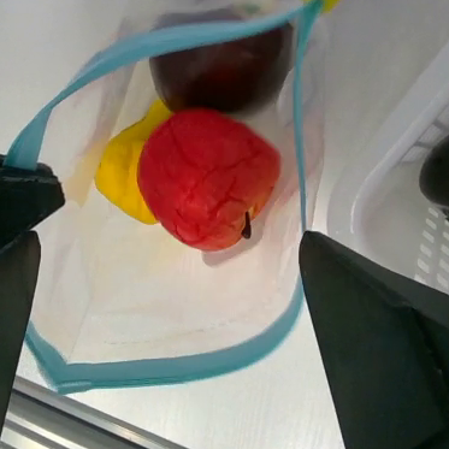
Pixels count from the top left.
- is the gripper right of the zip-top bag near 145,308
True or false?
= true
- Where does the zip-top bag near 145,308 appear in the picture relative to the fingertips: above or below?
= below
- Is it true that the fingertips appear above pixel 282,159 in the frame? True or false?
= false
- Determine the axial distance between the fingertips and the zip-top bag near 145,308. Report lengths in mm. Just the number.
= 77
